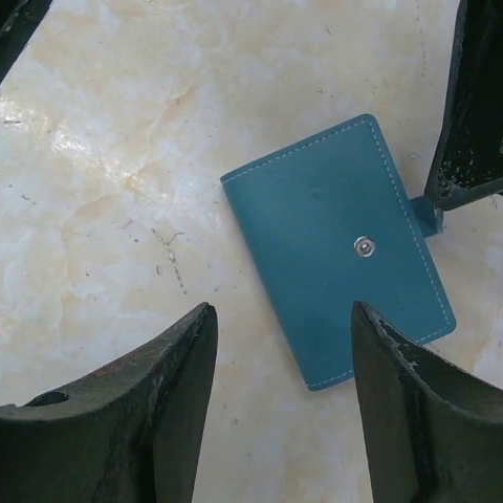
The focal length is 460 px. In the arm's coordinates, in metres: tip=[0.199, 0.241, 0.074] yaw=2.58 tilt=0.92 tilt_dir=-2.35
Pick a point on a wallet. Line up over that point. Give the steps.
Wallet: at (333, 231)
Going straight down, the gripper lands at: (248, 300)
Error right in the picture ≈ 0.032 m
Error up in the picture ≈ 0.031 m
Picture right, in the arm's axes = (cos(yaw), sin(yaw)) = (cos(2.58), sin(2.58)) = (-0.846, 0.533)
Picture up, in the arm's axes = (-sin(yaw), cos(yaw)) = (-0.533, -0.846)
Move = error right × picture right + error up × picture up = 0.032 × (-0.846, 0.533) + 0.031 × (-0.533, -0.846) = (-0.044, -0.009) m
Target = tip + move = (0.199, 0.241) + (-0.044, -0.009) = (0.155, 0.232) m
Distance to move = √((-0.044)² + (-0.009)²) = 0.045 m
Already lined up (within 0.02 m)? 0.045 ≥ 0.02, so no
